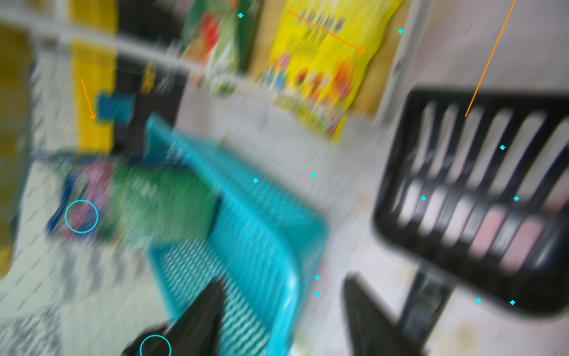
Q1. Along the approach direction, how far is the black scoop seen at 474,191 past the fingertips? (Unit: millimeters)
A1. 57 millimetres.

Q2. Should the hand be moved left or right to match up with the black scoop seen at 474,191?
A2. Right.

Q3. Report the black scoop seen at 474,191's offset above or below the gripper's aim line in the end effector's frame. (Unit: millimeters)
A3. 16 millimetres up.

